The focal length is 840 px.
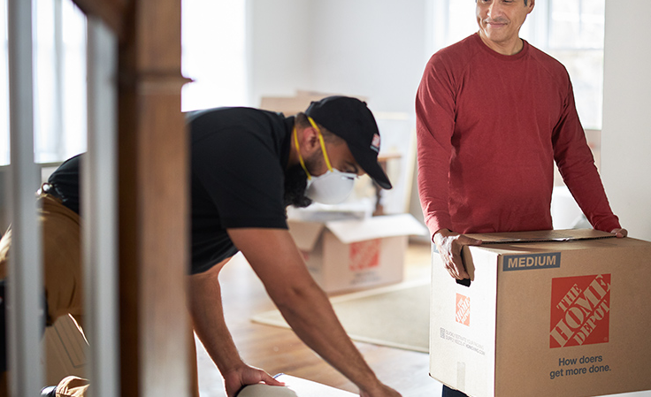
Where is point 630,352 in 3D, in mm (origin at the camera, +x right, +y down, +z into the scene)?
(742, 375, 2032)

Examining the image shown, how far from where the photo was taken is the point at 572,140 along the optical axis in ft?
7.44

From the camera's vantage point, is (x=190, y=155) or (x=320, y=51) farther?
(x=320, y=51)

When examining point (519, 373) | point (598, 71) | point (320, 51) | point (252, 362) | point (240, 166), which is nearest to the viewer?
point (240, 166)

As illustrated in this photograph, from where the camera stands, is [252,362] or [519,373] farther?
[252,362]

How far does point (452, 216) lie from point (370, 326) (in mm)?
2056

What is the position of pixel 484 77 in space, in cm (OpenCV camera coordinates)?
(40, -31, 211)

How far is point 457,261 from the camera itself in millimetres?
1937

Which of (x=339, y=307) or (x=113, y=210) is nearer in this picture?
(x=113, y=210)

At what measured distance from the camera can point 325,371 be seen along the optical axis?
11.3 feet

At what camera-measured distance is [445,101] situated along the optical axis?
2.08 m

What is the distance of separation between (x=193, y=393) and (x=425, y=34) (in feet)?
16.1

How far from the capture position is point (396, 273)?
5207 millimetres

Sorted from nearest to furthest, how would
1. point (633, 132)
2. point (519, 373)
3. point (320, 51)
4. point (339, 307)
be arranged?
1. point (519, 373)
2. point (633, 132)
3. point (339, 307)
4. point (320, 51)

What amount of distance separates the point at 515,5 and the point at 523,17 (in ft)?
0.17

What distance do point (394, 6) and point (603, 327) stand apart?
5.02 metres

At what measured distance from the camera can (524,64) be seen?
2158 mm

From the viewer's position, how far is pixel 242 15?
22.1 ft

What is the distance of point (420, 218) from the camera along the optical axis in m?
6.58

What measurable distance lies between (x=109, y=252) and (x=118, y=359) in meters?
0.14

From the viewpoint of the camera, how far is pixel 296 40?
7171mm

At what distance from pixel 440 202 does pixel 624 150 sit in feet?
4.16

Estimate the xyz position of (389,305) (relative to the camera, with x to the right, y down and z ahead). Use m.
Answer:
(0.35, 0.58, 4.60)
